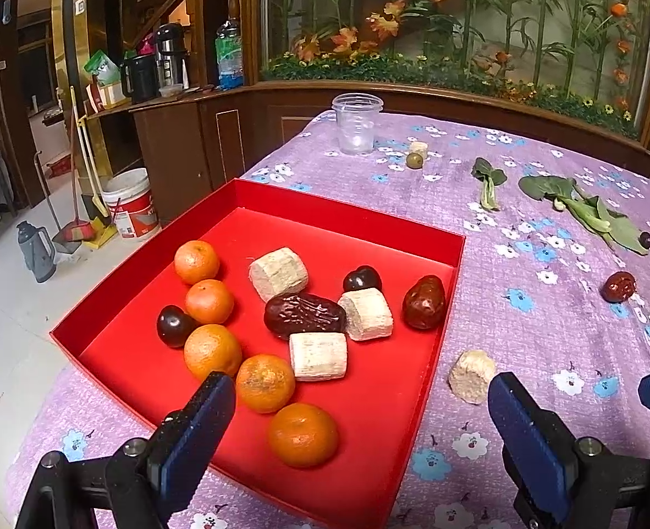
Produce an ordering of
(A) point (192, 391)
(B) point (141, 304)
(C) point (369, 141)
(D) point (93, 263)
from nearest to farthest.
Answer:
(A) point (192, 391) < (B) point (141, 304) < (C) point (369, 141) < (D) point (93, 263)

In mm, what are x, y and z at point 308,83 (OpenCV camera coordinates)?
(-85, -739, 1249)

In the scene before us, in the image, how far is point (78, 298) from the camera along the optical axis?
1.386 m

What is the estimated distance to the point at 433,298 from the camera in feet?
0.698

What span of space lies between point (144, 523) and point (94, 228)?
2254 millimetres

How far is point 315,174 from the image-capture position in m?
0.442

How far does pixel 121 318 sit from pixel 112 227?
1.961 meters

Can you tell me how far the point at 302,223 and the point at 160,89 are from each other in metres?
1.468

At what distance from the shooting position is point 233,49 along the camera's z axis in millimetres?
1202

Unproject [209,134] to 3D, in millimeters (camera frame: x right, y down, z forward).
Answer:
(-521, -574, 1367)

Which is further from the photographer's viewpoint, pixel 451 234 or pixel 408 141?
pixel 408 141

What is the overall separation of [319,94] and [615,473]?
144.3 cm

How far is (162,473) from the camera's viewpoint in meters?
0.062

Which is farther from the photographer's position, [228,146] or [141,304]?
[228,146]

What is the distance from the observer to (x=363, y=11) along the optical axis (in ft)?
3.504

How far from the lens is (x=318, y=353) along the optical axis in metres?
0.184

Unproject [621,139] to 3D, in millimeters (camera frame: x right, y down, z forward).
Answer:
(1227, -560, 942)

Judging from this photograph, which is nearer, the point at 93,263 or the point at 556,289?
the point at 556,289

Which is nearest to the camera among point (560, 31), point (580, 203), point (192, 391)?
point (192, 391)

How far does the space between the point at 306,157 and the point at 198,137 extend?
1.102 metres

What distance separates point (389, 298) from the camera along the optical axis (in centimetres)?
25.1

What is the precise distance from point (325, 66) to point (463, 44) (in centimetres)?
57.4

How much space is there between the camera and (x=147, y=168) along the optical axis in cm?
152.4
